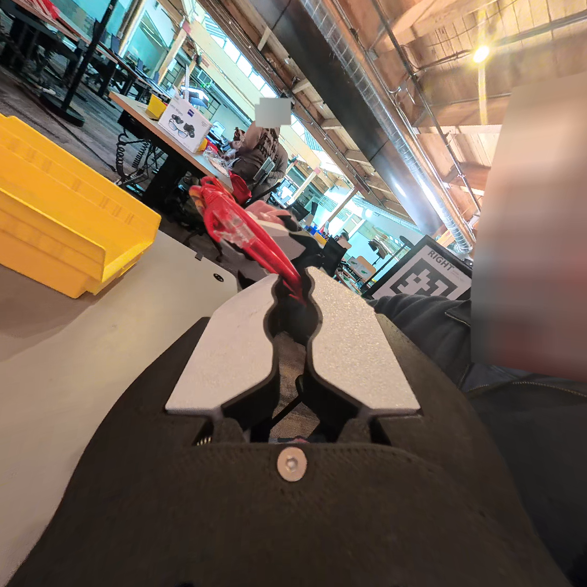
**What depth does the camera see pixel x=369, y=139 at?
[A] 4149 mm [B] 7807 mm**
A

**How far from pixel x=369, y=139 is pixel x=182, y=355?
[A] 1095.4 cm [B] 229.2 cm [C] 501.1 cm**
C

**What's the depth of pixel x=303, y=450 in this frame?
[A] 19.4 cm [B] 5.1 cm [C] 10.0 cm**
B

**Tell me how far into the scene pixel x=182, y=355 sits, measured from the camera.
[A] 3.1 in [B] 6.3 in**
A

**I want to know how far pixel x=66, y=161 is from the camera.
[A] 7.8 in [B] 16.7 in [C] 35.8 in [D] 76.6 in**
B

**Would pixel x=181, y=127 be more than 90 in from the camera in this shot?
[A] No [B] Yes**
A

